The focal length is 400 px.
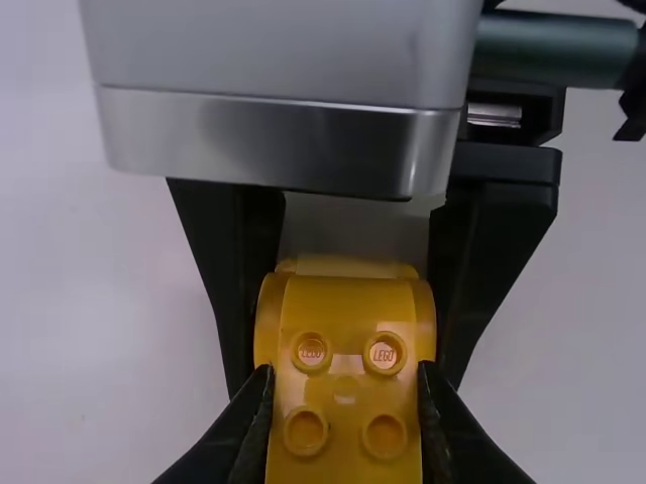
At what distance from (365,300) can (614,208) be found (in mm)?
145

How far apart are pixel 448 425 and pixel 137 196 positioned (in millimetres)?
161

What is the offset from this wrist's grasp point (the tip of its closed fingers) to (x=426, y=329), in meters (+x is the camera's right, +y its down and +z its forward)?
(0.023, -0.014, 0.001)

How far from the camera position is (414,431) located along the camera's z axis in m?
0.08

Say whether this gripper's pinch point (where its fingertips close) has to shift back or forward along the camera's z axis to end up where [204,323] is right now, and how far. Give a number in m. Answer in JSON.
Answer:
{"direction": "forward", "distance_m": 0.055}

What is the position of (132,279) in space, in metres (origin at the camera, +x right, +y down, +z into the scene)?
(-0.080, 0.014, 0.157)

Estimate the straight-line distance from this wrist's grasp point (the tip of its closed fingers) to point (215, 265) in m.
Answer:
0.05

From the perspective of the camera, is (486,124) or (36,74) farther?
(36,74)

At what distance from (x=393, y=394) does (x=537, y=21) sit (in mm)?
76

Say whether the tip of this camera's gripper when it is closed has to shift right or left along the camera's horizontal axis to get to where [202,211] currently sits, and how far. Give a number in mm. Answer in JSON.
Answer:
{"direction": "left", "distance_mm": 34}

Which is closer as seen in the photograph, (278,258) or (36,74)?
(278,258)

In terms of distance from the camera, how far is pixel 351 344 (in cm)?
8.9

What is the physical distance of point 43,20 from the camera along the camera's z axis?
0.752 feet

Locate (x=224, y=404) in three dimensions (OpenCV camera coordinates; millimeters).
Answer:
(-37, 55, 136)

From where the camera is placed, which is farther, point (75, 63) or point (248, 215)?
point (75, 63)

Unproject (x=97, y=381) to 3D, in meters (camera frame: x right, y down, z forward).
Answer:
(-0.084, 0.049, 0.139)

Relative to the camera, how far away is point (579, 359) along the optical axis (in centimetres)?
14.4

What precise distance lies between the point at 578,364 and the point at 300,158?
0.460 feet

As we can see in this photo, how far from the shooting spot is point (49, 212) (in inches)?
6.73

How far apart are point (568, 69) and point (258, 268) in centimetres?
9.4

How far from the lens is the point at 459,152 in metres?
0.10

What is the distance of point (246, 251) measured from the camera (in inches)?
4.36

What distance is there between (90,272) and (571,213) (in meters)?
0.21

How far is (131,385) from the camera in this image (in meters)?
0.14

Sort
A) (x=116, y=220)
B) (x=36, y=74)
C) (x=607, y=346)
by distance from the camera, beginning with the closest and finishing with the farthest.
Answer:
(x=607, y=346), (x=116, y=220), (x=36, y=74)

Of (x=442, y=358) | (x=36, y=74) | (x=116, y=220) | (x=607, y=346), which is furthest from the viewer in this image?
(x=36, y=74)

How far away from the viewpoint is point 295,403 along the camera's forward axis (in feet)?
0.28
